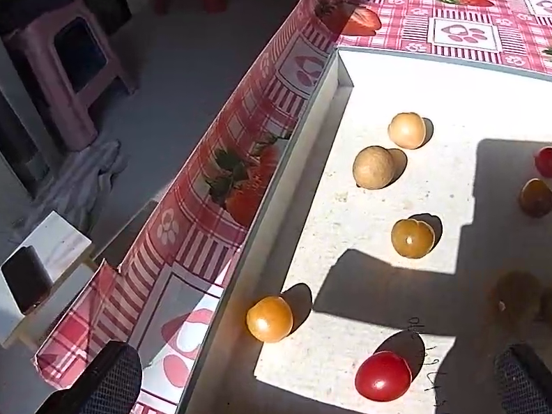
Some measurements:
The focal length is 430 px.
If a caption for this image read 'the yellow-orange tomato at (268,318) is on the right, the red tomato at (384,376) is on the left', would the caption contain an error?
[A] no
[B] yes
B
If the aim is to nudge the red tomato at (384,376) so it ends up further from the yellow-orange tomato at (268,318), should the gripper contact the red tomato at (384,376) on its left or right side from the camera's perspective?
[A] right
[B] left
B
